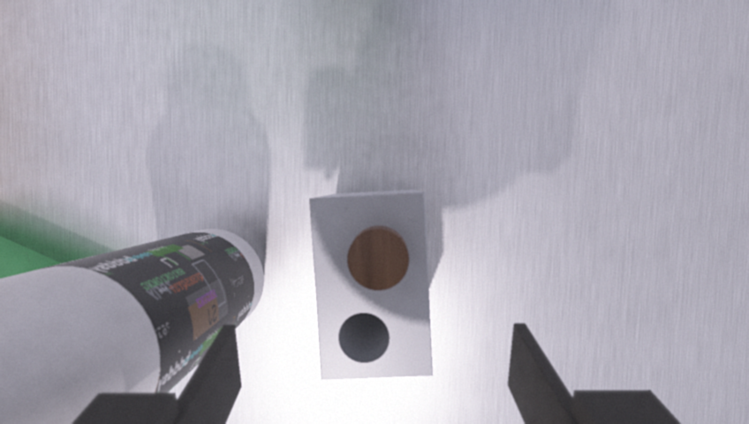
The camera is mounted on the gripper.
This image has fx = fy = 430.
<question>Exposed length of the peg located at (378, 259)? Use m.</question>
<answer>0.010</answer>
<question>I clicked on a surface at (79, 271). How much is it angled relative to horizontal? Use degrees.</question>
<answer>90</answer>
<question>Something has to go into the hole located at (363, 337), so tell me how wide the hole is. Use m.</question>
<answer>0.017</answer>
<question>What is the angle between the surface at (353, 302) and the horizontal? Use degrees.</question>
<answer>0</answer>
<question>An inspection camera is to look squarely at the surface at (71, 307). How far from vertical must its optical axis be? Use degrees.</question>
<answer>69</answer>
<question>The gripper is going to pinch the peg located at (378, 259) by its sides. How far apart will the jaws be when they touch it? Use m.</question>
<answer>0.019</answer>
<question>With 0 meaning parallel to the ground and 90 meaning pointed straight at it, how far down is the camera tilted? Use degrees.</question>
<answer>86</answer>
